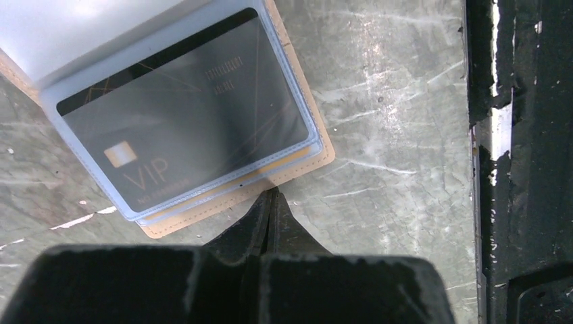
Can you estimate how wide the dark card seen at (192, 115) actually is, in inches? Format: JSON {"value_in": 2}
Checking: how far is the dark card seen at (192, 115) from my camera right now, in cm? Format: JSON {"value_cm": 11}
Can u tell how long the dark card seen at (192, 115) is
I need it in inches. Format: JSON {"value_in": 3}
